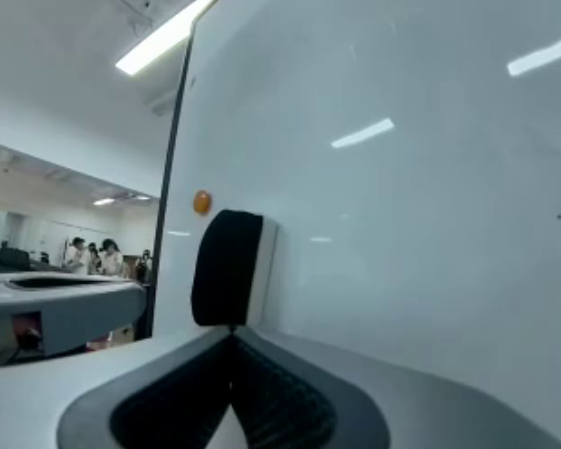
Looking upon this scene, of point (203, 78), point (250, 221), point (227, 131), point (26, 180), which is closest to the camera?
point (250, 221)

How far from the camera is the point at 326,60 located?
0.24m

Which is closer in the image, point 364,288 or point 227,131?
point 364,288

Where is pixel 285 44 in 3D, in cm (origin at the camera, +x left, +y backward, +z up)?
(-1.1, -28.1, 20.9)

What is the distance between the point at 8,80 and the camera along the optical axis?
1.73 meters

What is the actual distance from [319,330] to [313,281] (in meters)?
0.04

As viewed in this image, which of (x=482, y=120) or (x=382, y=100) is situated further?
(x=382, y=100)

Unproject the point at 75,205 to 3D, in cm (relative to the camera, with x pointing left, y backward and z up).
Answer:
(352.7, -389.1, 25.9)

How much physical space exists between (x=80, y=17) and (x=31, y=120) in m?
1.25

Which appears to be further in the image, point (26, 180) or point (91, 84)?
point (26, 180)

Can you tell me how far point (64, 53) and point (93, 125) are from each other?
95.8cm

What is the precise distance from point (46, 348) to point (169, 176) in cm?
34.9

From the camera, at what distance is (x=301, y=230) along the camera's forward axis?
0.23 meters

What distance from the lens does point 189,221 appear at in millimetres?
354

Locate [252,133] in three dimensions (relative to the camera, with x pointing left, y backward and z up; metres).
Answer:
(0.030, -0.296, 0.103)

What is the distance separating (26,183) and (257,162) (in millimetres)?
5272

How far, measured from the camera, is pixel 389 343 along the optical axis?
17.2 centimetres

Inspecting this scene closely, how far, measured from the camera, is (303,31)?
264 mm

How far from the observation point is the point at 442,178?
16.6 centimetres

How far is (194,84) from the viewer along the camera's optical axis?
418mm

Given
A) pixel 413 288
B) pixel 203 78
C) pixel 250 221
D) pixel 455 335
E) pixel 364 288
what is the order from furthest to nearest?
pixel 203 78
pixel 250 221
pixel 364 288
pixel 413 288
pixel 455 335

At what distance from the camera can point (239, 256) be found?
0.23m

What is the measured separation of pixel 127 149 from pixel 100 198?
151.9cm
